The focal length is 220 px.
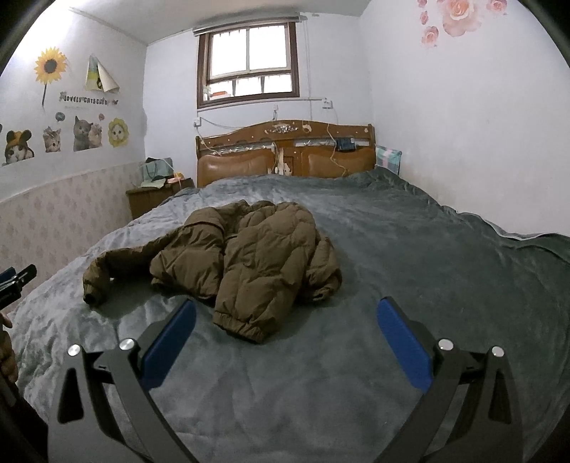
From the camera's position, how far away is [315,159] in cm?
196.0

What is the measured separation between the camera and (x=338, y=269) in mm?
457

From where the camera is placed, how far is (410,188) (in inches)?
52.14

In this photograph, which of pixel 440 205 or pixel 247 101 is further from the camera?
pixel 247 101

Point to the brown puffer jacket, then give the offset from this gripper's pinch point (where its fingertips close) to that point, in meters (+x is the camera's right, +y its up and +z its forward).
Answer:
(249,256), offset (-0.073, -0.007, 0.288)

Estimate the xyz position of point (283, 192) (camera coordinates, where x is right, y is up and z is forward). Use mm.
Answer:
(-28, 279, 1468)

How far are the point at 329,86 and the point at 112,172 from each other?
231.1 cm

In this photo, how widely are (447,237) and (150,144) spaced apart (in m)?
2.764

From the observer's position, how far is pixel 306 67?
5.785 feet

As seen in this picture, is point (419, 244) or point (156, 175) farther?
point (156, 175)

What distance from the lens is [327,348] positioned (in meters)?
0.326

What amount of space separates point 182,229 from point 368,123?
6.988ft

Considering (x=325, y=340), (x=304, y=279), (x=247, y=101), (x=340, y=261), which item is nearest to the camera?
(x=325, y=340)

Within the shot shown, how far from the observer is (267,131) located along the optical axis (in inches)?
78.19

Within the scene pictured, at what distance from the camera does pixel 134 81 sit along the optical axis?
155.4cm

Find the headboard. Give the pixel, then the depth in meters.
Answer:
(285, 149), 1.985 meters

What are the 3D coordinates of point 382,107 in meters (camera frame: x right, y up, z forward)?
(0.889, 1.180, 1.662)

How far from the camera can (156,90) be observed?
1.788 m

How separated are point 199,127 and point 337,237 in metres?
2.001
